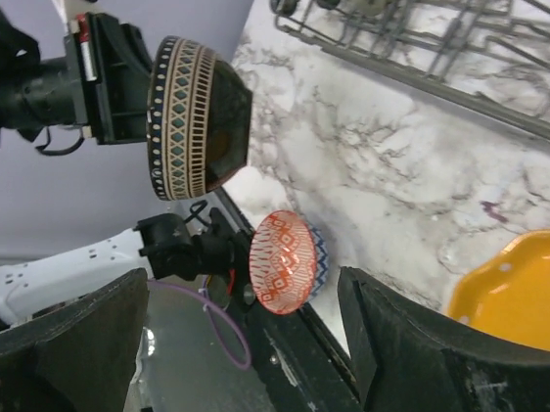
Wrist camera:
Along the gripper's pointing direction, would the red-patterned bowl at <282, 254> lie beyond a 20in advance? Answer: No
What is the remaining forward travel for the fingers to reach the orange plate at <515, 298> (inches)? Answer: Around 1.6in
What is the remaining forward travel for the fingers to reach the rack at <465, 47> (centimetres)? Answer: Around 25.1cm
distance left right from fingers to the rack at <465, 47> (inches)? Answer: Right 7.3in
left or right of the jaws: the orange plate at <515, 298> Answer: Right
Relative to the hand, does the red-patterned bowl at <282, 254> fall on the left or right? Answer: Right
